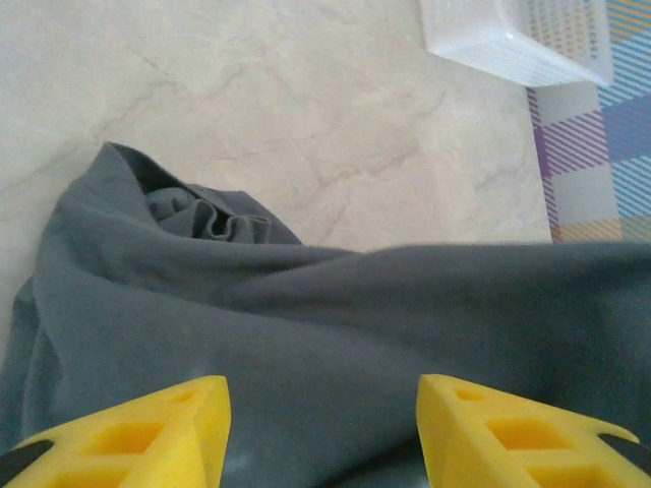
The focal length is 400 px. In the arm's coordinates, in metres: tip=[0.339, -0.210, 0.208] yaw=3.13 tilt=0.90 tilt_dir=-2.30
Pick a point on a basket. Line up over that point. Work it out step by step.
Basket: pixel (514, 41)
Spot straight below the gripper: (174, 362)
Error right in the image: about 0.304 m
Error up in the image: about 0.279 m
Image right, in the arm's axes = (cos(yaw), sin(yaw)) = (cos(3.13), sin(3.13)) = (-1.000, 0.012)
Image up, in the arm's axes = (-sin(yaw), cos(yaw)) = (-0.012, -1.000)
Move = error right * image right + error up * image up = 0.304 * (-1.000, 0.012) + 0.279 * (-0.012, -1.000) = (-0.307, -0.275) m
Target = tip + move = (0.339, -0.210) + (-0.307, -0.275) = (0.032, -0.485) m
Length of the move = sqrt((-0.307)^2 + (-0.275)^2) = 0.412 m
Lined up before the move (within 0.02 m)? 0.412 >= 0.02, so no
